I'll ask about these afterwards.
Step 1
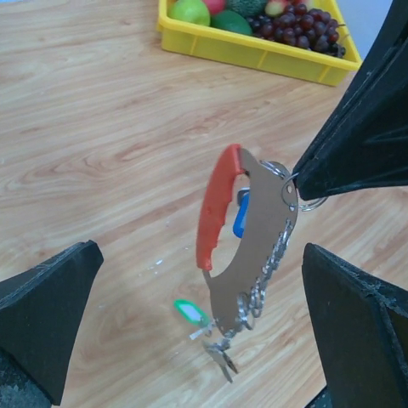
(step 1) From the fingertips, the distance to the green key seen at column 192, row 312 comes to 10.5 inches.
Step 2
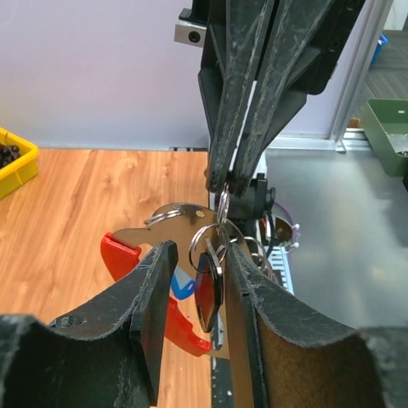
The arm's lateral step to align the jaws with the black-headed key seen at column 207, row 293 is 0.2 inches right.
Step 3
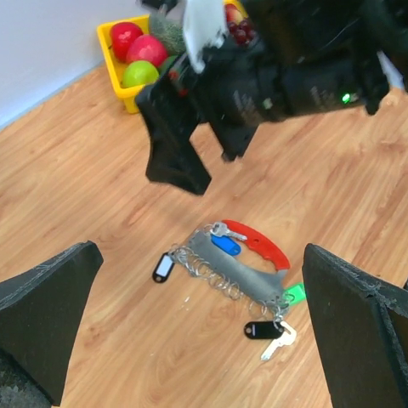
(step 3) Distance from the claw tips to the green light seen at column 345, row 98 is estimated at 6.2 inches.
